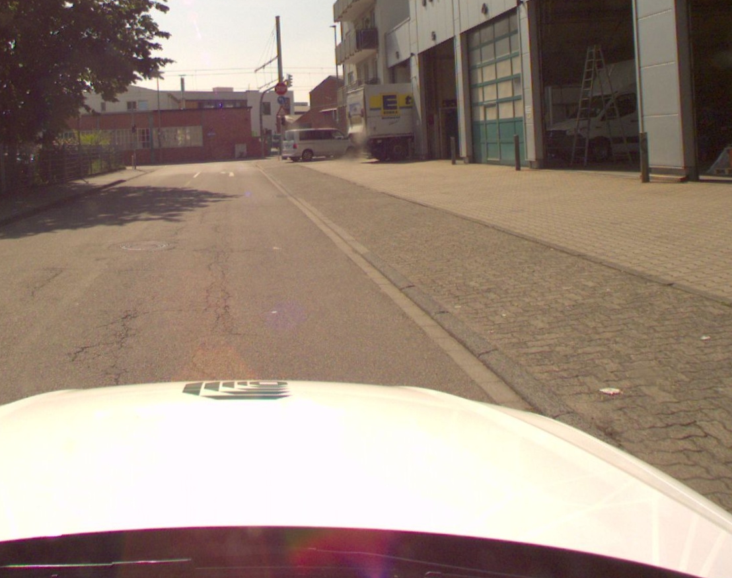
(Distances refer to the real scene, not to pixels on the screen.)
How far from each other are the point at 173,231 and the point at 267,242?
2.06 m

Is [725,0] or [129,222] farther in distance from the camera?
[725,0]

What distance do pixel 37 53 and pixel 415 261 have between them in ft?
50.0

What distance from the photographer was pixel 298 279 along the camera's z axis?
7.19 meters

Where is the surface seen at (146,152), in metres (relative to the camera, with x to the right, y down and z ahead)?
(-21.15, -12.46, 58.26)

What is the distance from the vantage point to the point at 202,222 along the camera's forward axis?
11.9 meters

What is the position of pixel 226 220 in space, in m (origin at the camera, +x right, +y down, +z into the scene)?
(-2.65, -1.20, 11.91)

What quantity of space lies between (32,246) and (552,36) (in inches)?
1081

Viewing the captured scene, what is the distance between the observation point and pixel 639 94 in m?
14.3

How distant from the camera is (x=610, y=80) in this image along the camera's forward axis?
21635 mm

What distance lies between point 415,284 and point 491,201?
6379 mm

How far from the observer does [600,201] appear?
1160cm

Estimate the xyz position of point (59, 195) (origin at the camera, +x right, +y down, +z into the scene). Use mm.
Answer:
(-9411, -2585, 18269)

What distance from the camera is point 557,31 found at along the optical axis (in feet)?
99.9

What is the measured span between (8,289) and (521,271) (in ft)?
17.5

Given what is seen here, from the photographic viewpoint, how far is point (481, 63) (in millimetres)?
22444

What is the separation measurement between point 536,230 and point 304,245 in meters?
3.07

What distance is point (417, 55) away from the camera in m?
28.4

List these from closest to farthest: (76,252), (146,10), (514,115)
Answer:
(76,252) → (146,10) → (514,115)

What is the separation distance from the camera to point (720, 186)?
1232 centimetres

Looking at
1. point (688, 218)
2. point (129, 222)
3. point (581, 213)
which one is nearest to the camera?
point (688, 218)

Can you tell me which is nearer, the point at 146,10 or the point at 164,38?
the point at 146,10

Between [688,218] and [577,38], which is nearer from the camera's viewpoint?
[688,218]
